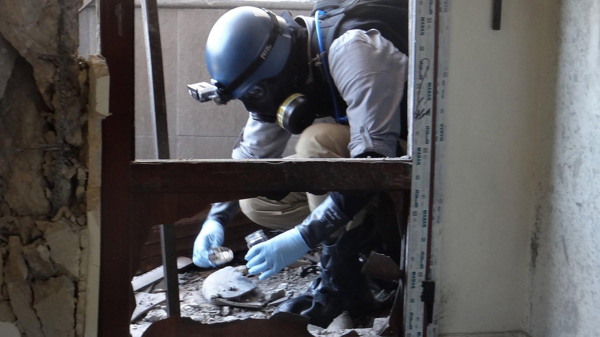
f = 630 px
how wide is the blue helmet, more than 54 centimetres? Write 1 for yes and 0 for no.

0

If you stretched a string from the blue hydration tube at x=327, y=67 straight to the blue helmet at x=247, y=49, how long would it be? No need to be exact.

23 centimetres

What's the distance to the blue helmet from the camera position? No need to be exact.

175 centimetres

